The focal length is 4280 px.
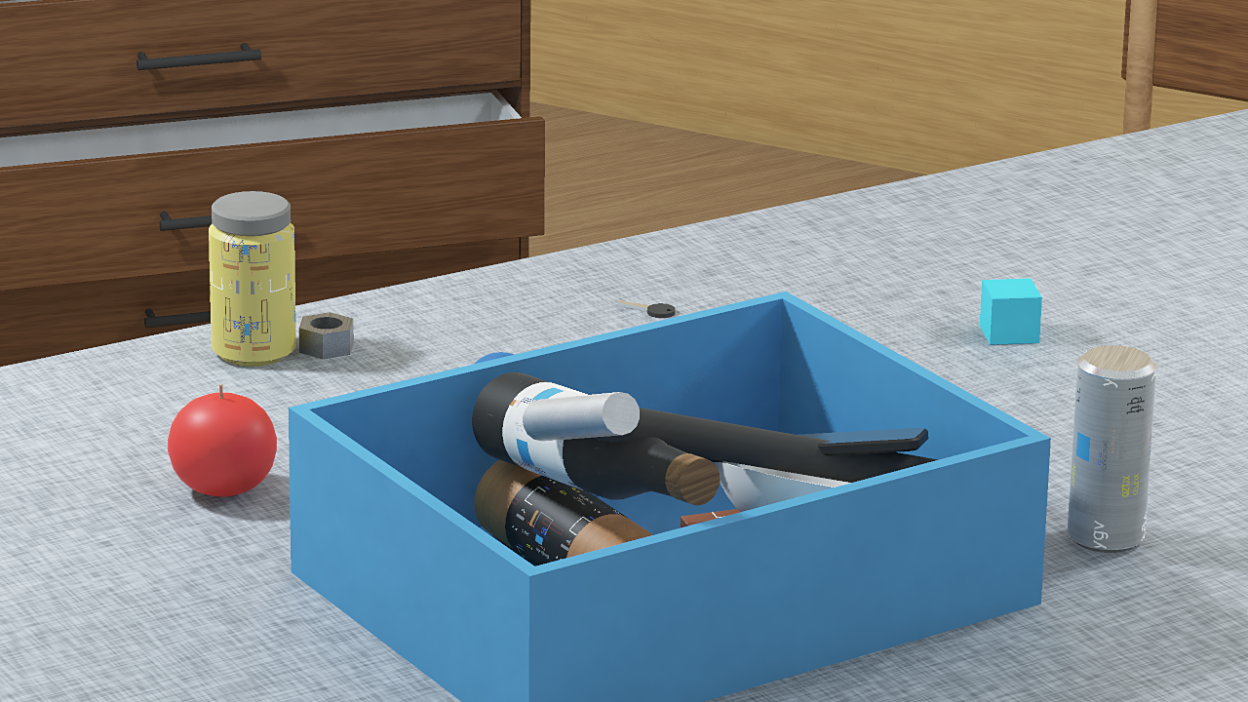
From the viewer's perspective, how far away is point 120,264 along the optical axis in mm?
4382

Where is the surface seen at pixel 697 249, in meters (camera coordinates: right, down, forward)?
(0.059, -0.082, 3.422)

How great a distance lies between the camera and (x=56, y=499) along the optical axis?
2.96 metres

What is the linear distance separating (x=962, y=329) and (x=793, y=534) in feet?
2.03

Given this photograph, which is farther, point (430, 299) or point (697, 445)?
point (430, 299)

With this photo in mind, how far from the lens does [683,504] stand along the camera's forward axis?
296.3cm

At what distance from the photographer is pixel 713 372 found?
2.99m

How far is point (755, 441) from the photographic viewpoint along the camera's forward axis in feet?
9.07

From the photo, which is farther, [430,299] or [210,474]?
[430,299]

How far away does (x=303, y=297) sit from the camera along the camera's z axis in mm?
4561

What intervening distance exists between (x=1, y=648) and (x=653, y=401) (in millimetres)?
501

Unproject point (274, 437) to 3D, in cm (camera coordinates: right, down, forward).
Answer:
(-24.2, 6.0, 296.1)

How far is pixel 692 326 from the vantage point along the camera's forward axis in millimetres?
2968

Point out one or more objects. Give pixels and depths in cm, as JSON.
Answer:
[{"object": "jar", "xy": [252, 278], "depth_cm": 315.3}, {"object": "can", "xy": [1111, 448], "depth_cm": 287.4}]

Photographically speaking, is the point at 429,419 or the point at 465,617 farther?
the point at 429,419

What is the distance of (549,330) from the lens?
3260 mm

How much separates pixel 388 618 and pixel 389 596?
1.7cm

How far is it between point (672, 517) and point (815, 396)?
0.14m
